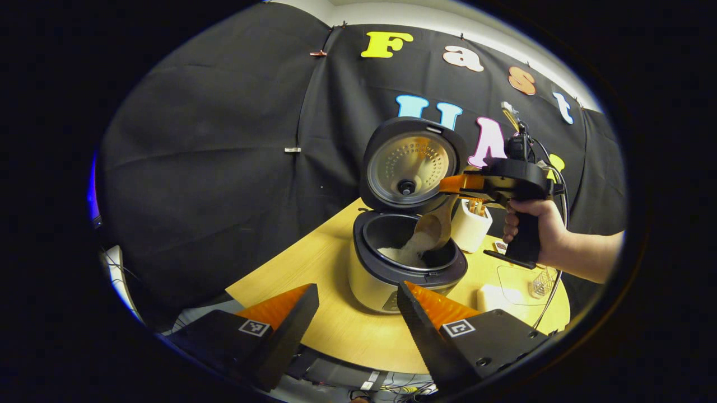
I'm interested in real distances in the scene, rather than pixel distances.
* **direct distance point x=438, y=328–point x=313, y=179:** 99.5 cm
* **depth separation point x=402, y=206 to point x=297, y=102:** 34.3 cm
* **point x=293, y=284 depth estimate:** 33.1 cm
